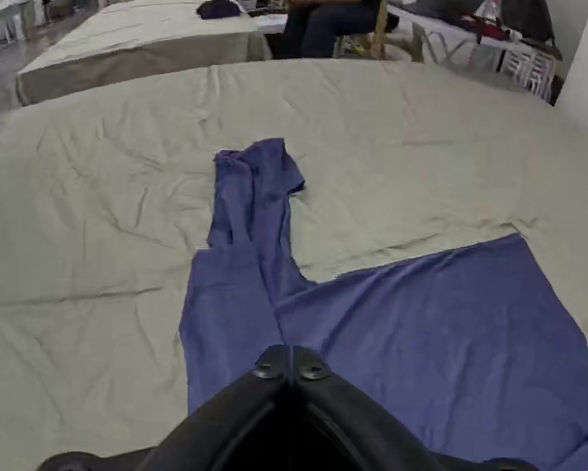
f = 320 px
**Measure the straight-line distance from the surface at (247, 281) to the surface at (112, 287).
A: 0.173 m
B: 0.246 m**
A

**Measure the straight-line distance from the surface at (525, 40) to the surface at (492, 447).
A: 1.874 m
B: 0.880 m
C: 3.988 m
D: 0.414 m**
A

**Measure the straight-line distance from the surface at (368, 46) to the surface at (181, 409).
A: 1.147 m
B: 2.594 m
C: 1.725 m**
C

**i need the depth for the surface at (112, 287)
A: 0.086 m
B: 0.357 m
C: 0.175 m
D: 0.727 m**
B

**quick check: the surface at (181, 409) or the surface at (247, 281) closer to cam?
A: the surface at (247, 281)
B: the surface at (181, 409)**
B

